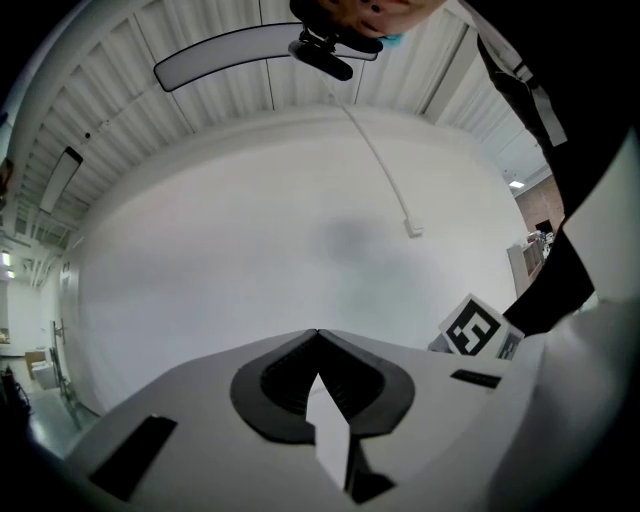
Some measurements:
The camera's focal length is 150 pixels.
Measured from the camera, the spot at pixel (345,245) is 65 cm away.
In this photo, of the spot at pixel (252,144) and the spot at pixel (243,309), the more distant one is the spot at pixel (252,144).
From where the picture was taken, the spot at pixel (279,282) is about 59 cm away.
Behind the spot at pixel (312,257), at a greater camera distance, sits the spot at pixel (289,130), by 19 cm.
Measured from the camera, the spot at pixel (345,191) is 72 cm away.
